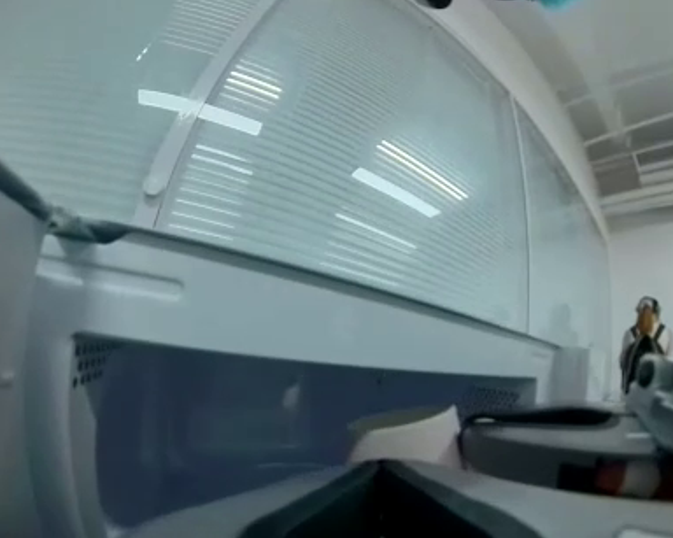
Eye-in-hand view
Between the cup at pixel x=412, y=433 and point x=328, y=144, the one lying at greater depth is point x=328, y=144.
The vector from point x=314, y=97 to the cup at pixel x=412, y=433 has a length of 0.71m.
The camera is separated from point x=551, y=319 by 1.02m.
